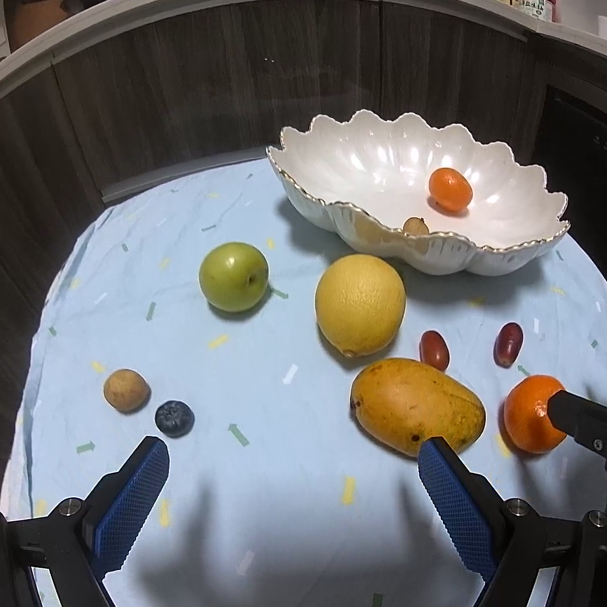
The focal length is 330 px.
gripper opening for the lemon ... 5.2 centimeters.
depth reading for the pale blue cloth ... 14.0 centimeters.
measured depth of the mango at (404, 401) ... 14.8 centimeters.
the mango at (404, 401) distance from the blueberry at (175, 418) ... 12.2 centimeters.
